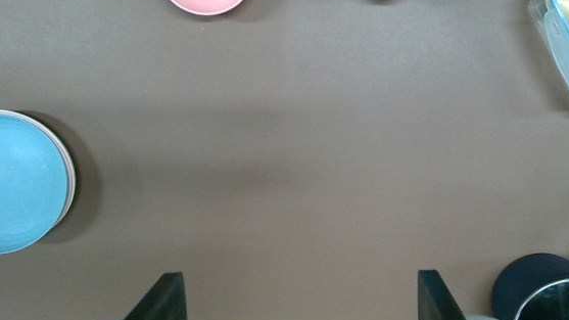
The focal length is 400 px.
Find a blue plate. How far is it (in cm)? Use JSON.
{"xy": [35, 169], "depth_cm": 57.8}
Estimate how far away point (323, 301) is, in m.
0.641
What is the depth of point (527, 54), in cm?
58.6
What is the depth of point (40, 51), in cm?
57.4
